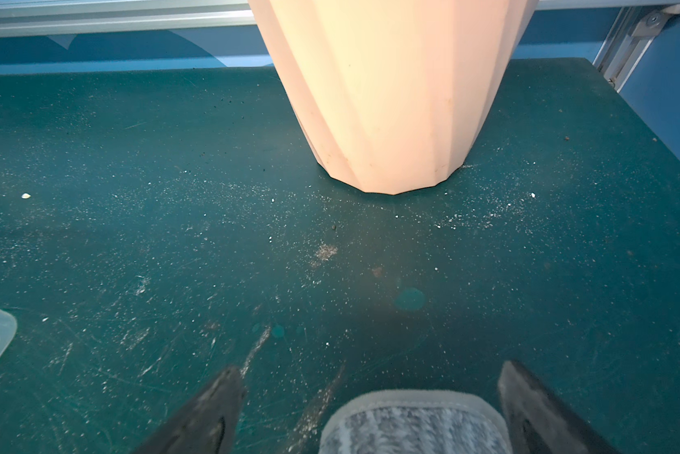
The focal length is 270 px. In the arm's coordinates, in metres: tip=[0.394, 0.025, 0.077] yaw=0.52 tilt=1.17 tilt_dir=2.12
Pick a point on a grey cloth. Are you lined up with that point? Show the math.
Grey cloth: pixel (415, 440)
Going straight down, the gripper lands at: (377, 404)
Offset right in the picture ~ 0.015 m
Offset up in the picture ~ -0.011 m
Picture right, in the arm's axes = (cos(yaw), sin(yaw)) = (cos(0.52), sin(0.52)) = (0.868, 0.497)
Picture up, in the arm's axes = (-sin(yaw), cos(yaw)) = (-0.497, 0.868)
Move = offset right * picture right + offset up * picture up = 0.015 * (0.868, 0.497) + (-0.011) * (-0.497, 0.868) = (0.018, -0.002) m
Goal = tip + move = (0.394, 0.025) + (0.018, -0.002) = (0.412, 0.023) m
Length of the move = sqrt(0.018**2 + (-0.002)**2) = 0.018 m
Lined up (within 0.02 m)? 0.018 < 0.02, so yes
